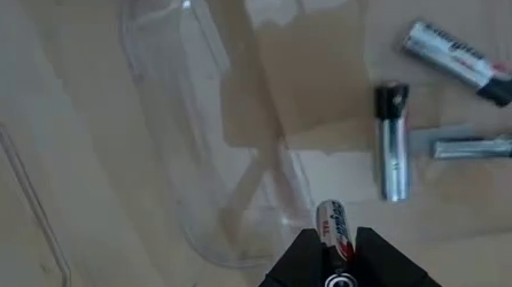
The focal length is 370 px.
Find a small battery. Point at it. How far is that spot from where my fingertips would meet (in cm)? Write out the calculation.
Where the fingertips would meet: pixel (331, 241), depth ≈ 10.9 cm
Small battery: pixel (431, 44), depth ≈ 13.7 cm
Ahead = object depth − fingertip depth = 13.7 − 10.9 = 2.8 cm
Right of the fingertips ≈ 3.9 cm
Down from the fingertips ≈ -6.8 cm
Total distance = √(ahead² + right² + down²) = √(2.8² + 3.9² + (-6.8)²) = 8.3 cm
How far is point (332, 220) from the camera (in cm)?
10.5
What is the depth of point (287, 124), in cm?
16.5
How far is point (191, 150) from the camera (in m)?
0.172
